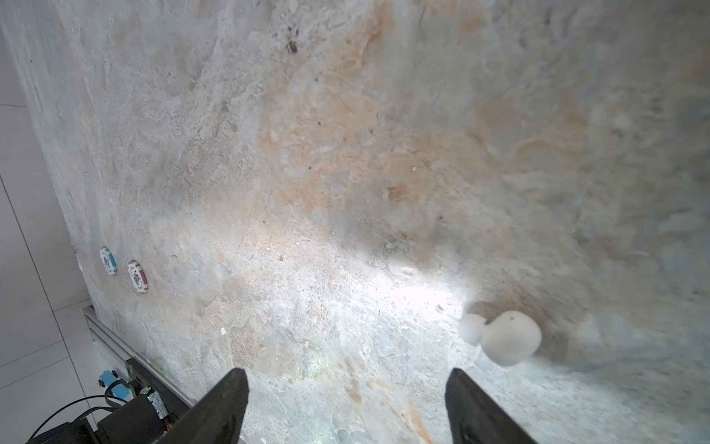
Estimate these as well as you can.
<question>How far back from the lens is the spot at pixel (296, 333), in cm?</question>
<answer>17.0</answer>
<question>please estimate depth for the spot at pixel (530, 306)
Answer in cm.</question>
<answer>10.0</answer>
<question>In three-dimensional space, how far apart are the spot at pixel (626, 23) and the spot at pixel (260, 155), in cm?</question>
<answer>15.2</answer>
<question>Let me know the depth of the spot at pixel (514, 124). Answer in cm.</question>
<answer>9.2</answer>
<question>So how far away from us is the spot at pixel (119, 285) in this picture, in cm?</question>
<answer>33.5</answer>
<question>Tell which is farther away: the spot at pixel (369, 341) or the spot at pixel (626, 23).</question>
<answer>spot at pixel (369, 341)</answer>
